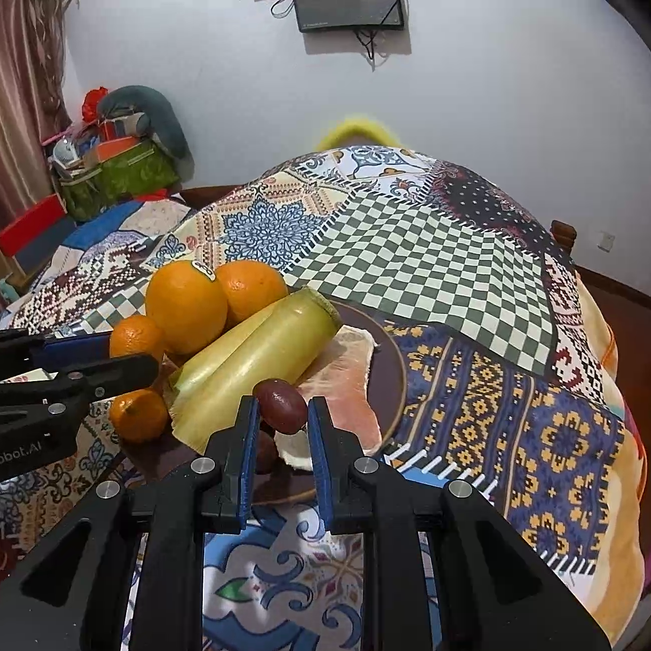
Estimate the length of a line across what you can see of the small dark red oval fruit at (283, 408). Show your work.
Physical size ≈ 2.6 cm
Opposite edges: (258, 383), (301, 426)
Apparent size = √((301 - 258)² + (426 - 383)²) = 61 px
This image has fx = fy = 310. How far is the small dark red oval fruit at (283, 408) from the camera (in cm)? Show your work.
Distance from the camera = focal length · physical size / apparent size = 310 · 2.6 / 61 = 13.2 cm
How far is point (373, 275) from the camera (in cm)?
27.9
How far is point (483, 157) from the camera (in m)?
0.88
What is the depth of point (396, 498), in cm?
6.3
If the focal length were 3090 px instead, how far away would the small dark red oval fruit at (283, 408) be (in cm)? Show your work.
Distance from the camera = focal length · physical size / apparent size = 3090 · 2.6 / 61 = 131.7 cm
